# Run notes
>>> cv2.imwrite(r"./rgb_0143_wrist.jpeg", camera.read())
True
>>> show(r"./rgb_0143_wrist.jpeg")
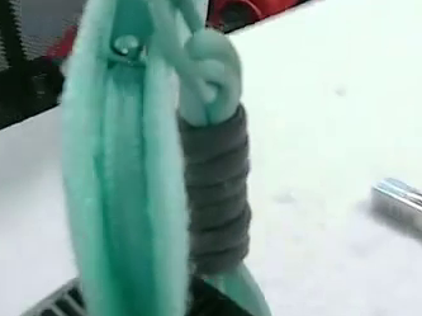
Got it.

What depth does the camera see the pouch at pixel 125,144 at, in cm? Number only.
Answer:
10.1
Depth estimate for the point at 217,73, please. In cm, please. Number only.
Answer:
11.2
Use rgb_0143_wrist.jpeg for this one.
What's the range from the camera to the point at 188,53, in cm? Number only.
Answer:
10.9
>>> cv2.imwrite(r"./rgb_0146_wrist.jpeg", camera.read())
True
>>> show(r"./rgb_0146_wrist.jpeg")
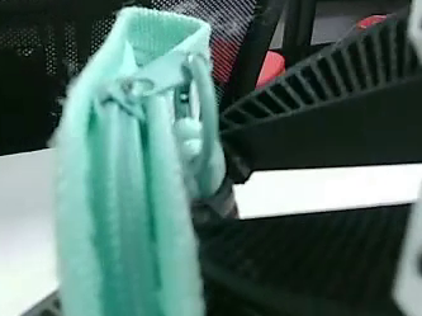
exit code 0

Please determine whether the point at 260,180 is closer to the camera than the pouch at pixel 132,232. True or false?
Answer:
false
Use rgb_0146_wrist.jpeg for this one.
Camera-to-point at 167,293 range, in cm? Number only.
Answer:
9.0
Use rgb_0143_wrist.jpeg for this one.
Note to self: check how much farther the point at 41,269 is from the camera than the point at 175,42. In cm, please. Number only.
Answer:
22.9
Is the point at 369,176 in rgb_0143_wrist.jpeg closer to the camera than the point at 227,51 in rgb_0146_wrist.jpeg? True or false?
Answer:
true
